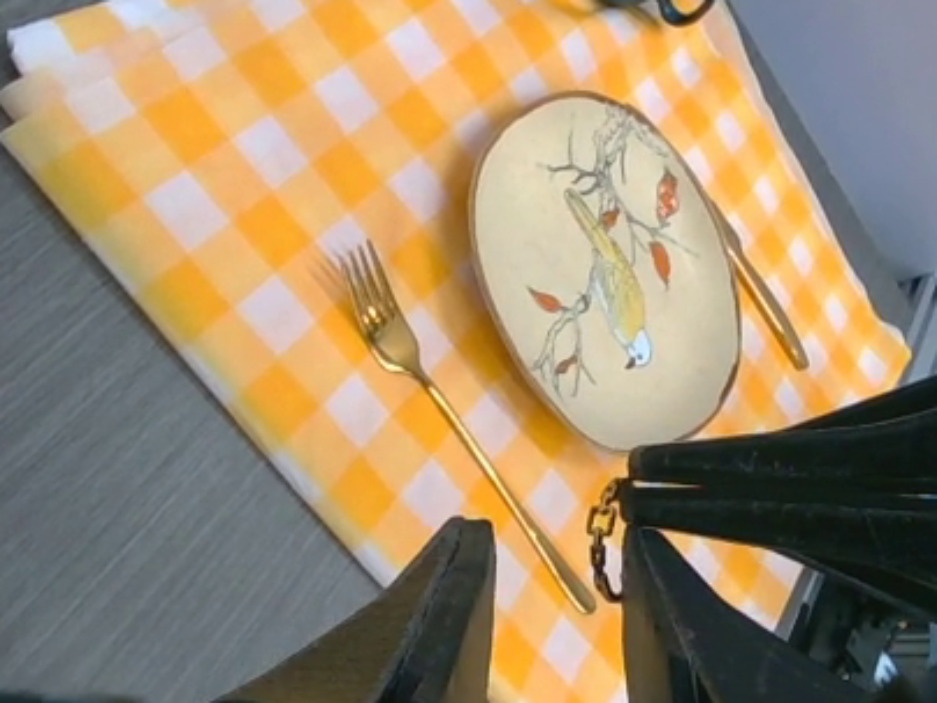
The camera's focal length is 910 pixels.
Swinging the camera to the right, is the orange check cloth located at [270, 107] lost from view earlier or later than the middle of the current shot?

Earlier

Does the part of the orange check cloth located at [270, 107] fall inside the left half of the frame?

Yes

